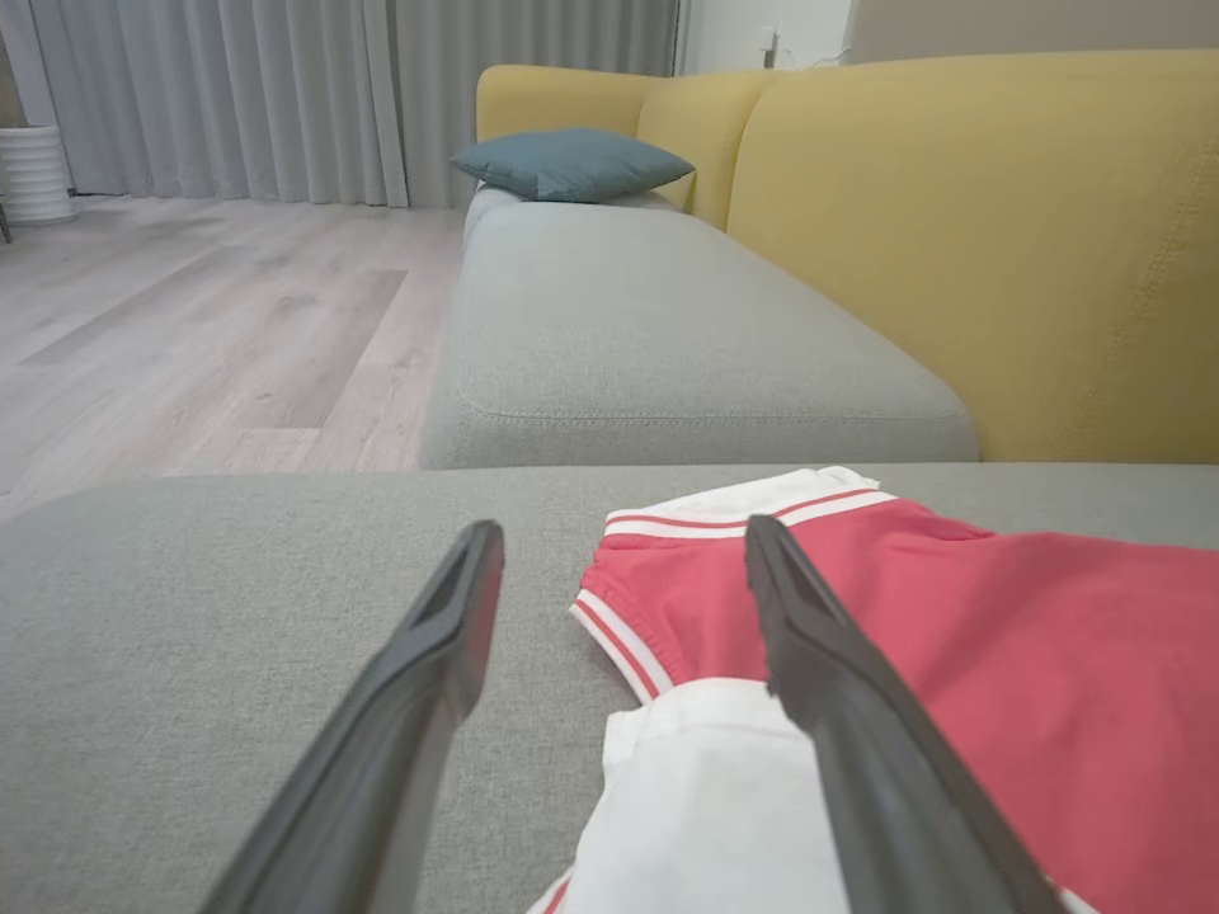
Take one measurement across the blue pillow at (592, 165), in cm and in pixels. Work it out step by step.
Actual size ≈ 64.7 cm
Edges: (453, 165), (692, 165)
Size in the image = 692 − 453 = 239 px
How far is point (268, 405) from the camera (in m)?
1.237
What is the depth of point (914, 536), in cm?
29.8
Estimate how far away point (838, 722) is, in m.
0.071
